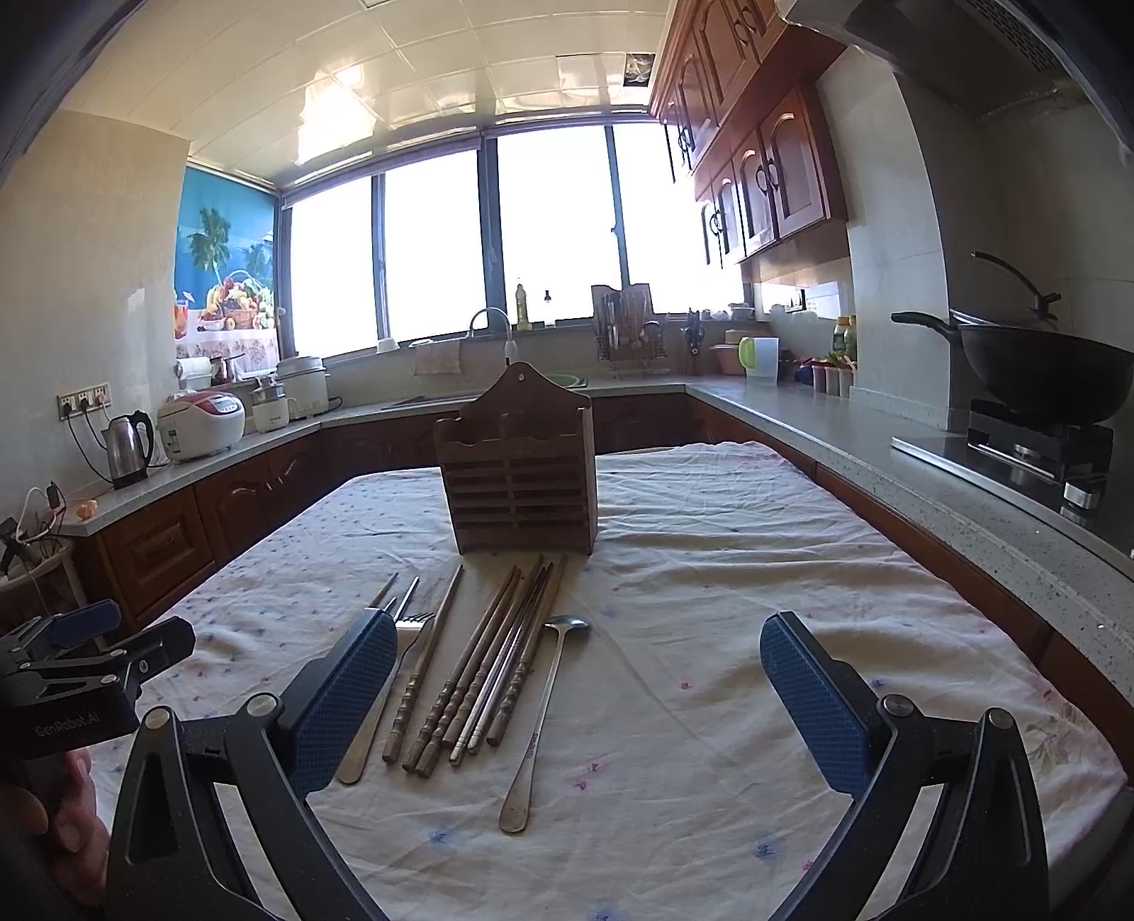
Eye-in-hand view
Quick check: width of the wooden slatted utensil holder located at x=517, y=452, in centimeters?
15.1

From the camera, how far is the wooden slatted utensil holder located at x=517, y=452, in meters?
0.401

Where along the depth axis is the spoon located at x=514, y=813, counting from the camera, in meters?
0.159

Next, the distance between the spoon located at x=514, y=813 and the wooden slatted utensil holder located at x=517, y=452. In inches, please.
12.0

